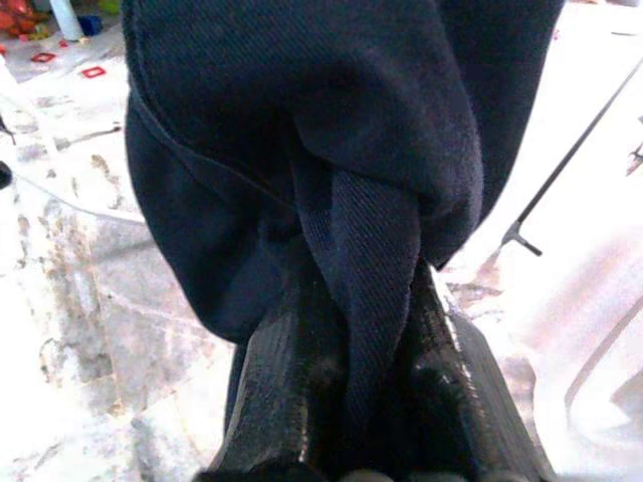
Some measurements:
distance camera to point (222,145)	6.6 cm
depth to point (32,204)	111.4 cm
point (274,196) camera distance	8.1 cm
